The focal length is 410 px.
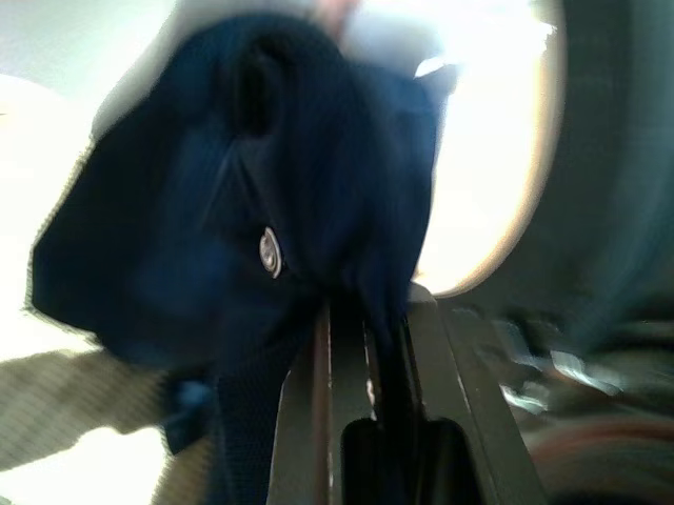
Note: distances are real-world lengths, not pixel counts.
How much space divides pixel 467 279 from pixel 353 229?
173mm

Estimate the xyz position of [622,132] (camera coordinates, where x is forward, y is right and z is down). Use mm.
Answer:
(169, 119, -50)

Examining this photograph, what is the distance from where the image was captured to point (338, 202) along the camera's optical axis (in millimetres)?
92

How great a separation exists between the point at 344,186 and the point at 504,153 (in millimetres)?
150

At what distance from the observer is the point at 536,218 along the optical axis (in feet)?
0.69

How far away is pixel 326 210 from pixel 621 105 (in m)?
0.15

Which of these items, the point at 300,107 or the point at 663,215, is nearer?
the point at 300,107

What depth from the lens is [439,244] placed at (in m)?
0.26

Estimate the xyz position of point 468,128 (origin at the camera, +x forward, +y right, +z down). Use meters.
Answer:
(0.222, 0.072, -0.066)

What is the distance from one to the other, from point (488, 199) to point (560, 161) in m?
0.04

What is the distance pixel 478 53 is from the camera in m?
0.21

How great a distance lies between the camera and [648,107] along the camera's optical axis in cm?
16.4

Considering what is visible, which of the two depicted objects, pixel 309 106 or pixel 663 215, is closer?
pixel 309 106

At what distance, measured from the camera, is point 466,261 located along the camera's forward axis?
246 mm

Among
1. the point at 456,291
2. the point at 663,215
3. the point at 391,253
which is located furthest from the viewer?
the point at 456,291

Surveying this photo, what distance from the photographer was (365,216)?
0.09 meters

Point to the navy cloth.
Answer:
(263, 209)

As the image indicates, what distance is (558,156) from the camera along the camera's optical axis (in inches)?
7.48
